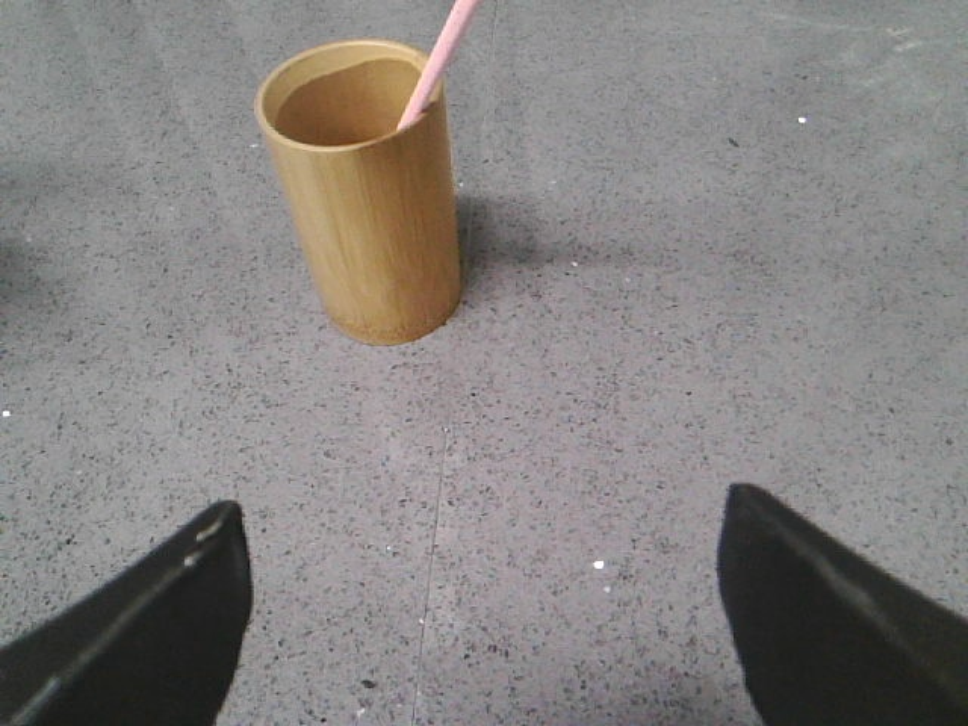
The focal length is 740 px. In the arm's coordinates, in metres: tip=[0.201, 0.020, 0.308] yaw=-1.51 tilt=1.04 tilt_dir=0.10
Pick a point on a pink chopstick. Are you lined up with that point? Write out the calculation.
Pink chopstick: pixel (421, 99)
Spot straight below the gripper: below the image
Offset right in the image ≈ -0.031 m
Offset up in the image ≈ 0.220 m
Image right, in the arm's axes = (cos(yaw), sin(yaw)) = (cos(-1.51), sin(-1.51)) = (0.061, -0.998)
Image up, in the arm's axes = (-sin(yaw), cos(yaw)) = (0.998, 0.061)
Move = offset right × image right + offset up × image up = -0.031 × (0.061, -0.998) + 0.220 × (0.998, 0.061) = (0.218, 0.044) m
Target = tip + move = (0.201, 0.020) + (0.218, 0.044) = (0.419, 0.064) m
Length of the move = √(0.218² + 0.044²) = 0.222 m
Lined up (within 0.02 m)? 0.222 ≥ 0.02, so no
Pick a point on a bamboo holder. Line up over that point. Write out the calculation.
Bamboo holder: pixel (368, 185)
Spot straight below the gripper: below the image
Offset right in the image ≈ -0.056 m
Offset up in the image ≈ 0.201 m
Image right, in the arm's axes = (cos(yaw), sin(yaw)) = (cos(-1.51), sin(-1.51)) = (0.061, -0.998)
Image up, in the arm's axes = (-sin(yaw), cos(yaw)) = (0.998, 0.061)
Move = offset right × image right + offset up × image up = -0.056 × (0.061, -0.998) + 0.201 × (0.998, 0.061) = (0.197, 0.068) m
Target = tip + move = (0.201, 0.020) + (0.197, 0.068) = (0.398, 0.088) m
Length of the move = √(0.197² + 0.068²) = 0.208 m
Lined up before moving (within 0.02 m)? 0.208 ≥ 0.02, so no
